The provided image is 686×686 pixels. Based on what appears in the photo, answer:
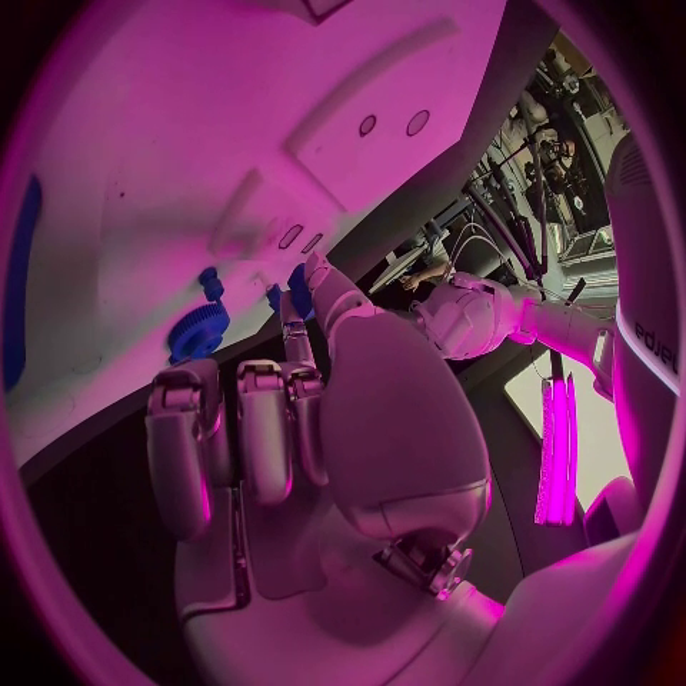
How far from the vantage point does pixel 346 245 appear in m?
0.272

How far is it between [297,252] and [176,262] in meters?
0.111

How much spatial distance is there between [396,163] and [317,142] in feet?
0.326

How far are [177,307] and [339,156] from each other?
0.465 ft

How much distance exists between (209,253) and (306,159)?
0.075 metres

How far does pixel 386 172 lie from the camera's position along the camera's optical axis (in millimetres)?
147

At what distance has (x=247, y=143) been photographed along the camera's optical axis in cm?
6.3

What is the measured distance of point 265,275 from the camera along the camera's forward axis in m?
0.177

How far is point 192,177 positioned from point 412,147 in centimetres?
16.6

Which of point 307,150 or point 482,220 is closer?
point 307,150

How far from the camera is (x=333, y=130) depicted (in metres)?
0.079

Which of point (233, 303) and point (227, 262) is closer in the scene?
point (227, 262)

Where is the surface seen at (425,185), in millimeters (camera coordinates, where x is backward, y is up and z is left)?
(-244, 195, -136)

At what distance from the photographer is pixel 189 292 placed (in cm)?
11.4

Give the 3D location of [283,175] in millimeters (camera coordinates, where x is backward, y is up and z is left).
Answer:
(-93, 77, 31)

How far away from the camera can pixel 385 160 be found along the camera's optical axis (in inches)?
5.08

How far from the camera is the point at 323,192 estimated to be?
12.9 centimetres

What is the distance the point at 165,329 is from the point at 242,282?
0.250 ft

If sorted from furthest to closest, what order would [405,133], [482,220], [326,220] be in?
[482,220]
[326,220]
[405,133]

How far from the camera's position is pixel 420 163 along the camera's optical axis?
0.547 ft

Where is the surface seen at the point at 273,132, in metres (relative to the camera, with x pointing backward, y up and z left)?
(-0.066, 0.077, 0.029)

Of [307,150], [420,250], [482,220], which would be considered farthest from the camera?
[420,250]
